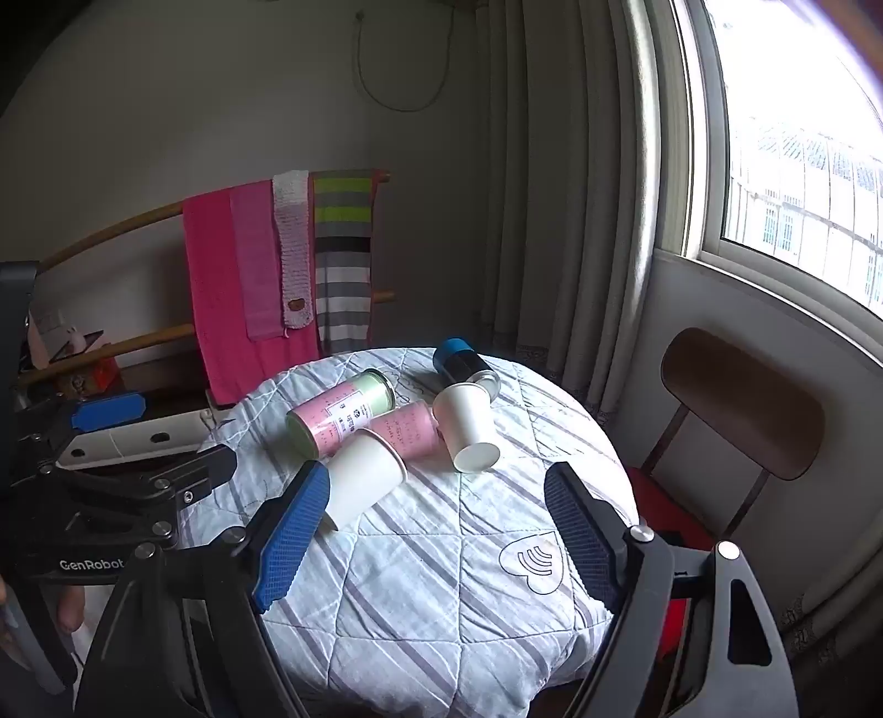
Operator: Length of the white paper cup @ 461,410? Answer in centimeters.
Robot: 10.4cm
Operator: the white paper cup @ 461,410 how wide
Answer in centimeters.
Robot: 5.9cm
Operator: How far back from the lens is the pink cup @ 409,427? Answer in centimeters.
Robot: 36.5cm
